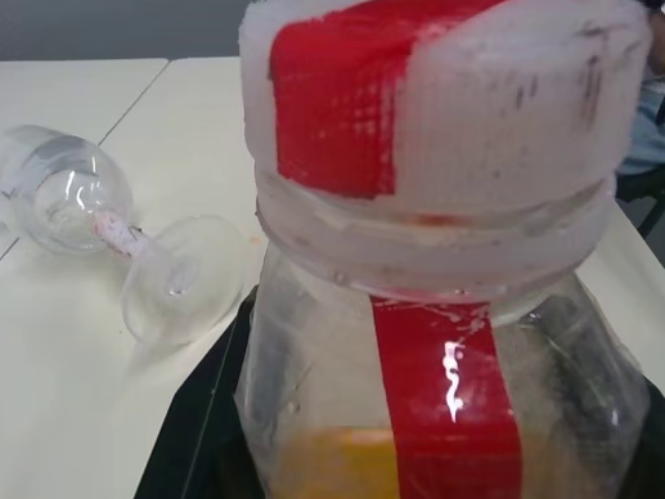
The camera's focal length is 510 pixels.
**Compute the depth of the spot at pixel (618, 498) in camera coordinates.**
around 6.4cm

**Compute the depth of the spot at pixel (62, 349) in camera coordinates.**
around 26.6cm

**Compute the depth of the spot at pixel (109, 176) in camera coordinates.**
around 30.4cm

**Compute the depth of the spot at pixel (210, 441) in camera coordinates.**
around 6.1cm

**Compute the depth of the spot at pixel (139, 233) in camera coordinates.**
around 27.5cm

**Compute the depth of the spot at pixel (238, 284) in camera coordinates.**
around 29.3cm

